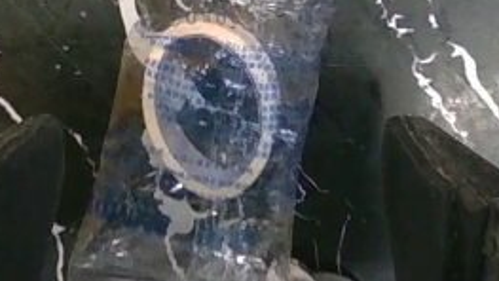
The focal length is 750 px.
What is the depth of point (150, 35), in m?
0.164
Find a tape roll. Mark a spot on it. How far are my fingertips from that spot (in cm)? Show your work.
Where the fingertips would meet: at (220, 129), depth: about 14.9 cm
Tape roll: at (203, 175), depth: about 16.3 cm
Forward = object depth - fingertip depth = 16.3 - 14.9 = 1.4 cm
Right of the fingertips: about -0.4 cm
Down from the fingertips: about 1.2 cm
Distance = sqrt(forward^2 + right^2 + down^2) = sqrt(1.4^2 + (-0.4)^2 + 1.2^2) = 1.9 cm
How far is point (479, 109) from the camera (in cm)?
16.7
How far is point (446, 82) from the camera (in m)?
0.166
